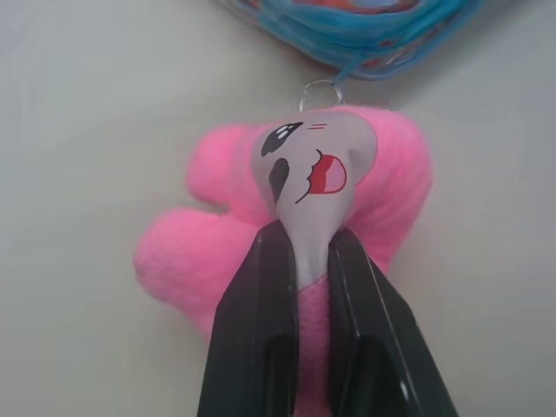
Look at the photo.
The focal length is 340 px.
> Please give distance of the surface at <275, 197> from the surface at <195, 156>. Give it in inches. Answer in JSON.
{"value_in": 2.3}
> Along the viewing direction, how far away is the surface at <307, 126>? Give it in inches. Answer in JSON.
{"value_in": 3.7}
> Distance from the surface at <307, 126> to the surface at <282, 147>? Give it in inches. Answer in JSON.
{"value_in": 0.4}
